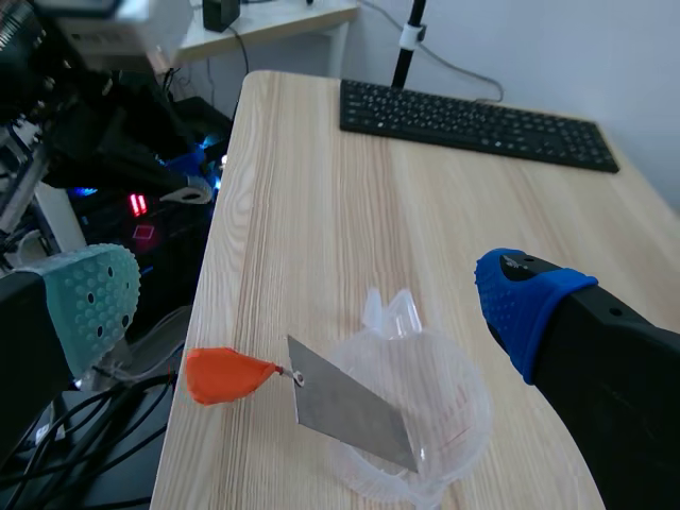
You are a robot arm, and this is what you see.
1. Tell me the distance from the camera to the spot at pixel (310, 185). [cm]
47.0 centimetres.
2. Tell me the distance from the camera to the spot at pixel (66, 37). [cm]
15.7 centimetres.
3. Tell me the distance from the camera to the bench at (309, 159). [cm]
50.0 centimetres.
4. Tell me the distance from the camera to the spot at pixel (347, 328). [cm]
35.3 centimetres.
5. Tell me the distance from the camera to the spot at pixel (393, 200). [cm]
47.6 centimetres.
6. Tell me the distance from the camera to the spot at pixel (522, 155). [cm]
58.2 centimetres.
